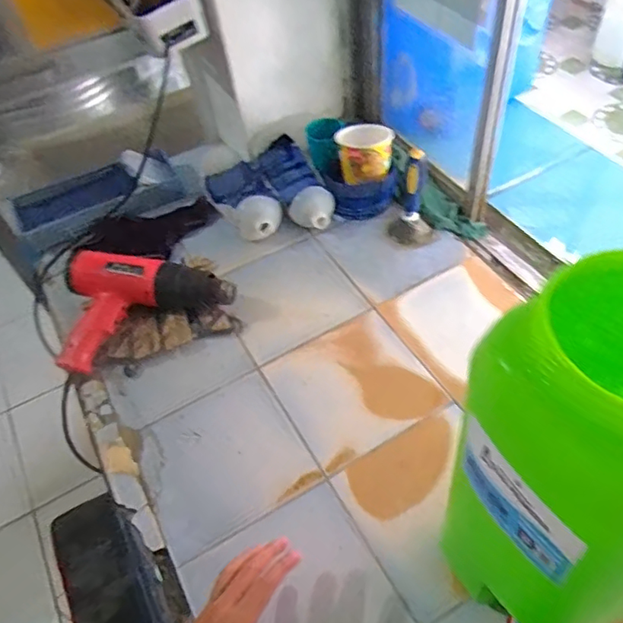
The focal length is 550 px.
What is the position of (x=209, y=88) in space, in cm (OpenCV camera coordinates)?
(-19.5, -42.8, 109.4)

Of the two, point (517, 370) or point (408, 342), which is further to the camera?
point (408, 342)

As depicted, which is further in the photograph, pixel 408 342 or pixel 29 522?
pixel 29 522

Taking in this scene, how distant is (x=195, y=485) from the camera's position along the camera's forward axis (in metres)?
0.70

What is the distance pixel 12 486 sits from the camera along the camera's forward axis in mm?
1833

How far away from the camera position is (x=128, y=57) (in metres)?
1.19

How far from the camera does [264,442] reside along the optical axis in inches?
28.67

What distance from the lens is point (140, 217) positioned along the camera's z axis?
106.3 centimetres

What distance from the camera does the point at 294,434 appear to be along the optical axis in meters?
0.73

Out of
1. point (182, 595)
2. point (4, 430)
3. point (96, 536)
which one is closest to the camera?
point (182, 595)

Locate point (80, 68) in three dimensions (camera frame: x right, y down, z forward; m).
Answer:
(-0.449, -0.472, 1.127)

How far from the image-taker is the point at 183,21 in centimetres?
86.7

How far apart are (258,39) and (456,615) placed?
86.5cm

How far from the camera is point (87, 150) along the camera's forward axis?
4.183 ft

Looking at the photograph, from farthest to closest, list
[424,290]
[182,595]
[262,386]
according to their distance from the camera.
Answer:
[424,290] → [262,386] → [182,595]

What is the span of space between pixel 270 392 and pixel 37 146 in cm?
85.9

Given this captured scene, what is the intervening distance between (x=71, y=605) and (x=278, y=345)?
1104 millimetres

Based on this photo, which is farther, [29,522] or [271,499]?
[29,522]

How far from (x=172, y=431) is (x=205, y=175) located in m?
0.53

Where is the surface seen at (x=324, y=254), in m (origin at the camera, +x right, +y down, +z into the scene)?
(0.023, -0.095, 0.931)

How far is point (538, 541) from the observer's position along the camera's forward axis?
34.5 cm

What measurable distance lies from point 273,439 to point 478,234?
49.0 cm

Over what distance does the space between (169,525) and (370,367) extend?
1.078 feet
